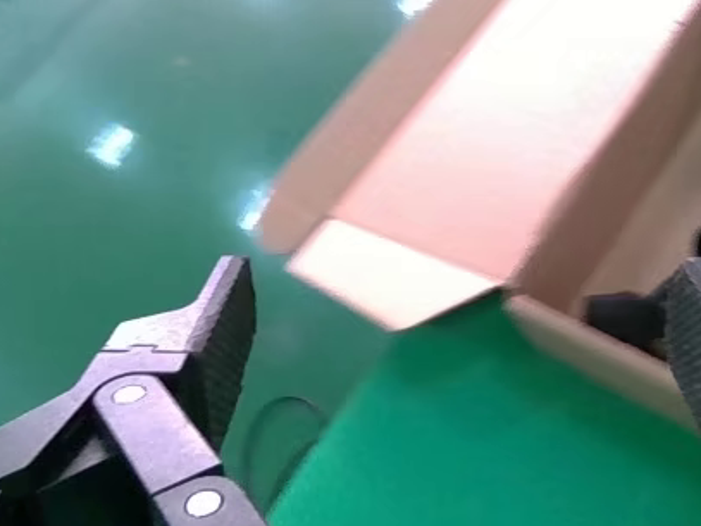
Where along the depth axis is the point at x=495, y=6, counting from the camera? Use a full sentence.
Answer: From where the picture was taken, the point at x=495, y=6 is about 518 mm away.
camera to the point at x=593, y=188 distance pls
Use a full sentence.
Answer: Looking through the camera, the point at x=593, y=188 is about 371 mm away.
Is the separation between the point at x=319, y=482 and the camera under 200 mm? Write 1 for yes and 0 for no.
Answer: 0
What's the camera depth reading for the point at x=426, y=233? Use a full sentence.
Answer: As far as I can tell, the point at x=426, y=233 is 415 mm from the camera.
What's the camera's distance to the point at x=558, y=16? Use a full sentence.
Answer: The point at x=558, y=16 sits 461 mm from the camera.
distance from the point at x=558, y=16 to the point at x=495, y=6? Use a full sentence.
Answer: The distance of the point at x=558, y=16 from the point at x=495, y=6 is about 69 mm.
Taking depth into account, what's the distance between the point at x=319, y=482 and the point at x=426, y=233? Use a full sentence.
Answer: The Euclidean distance from the point at x=319, y=482 to the point at x=426, y=233 measures 144 mm.
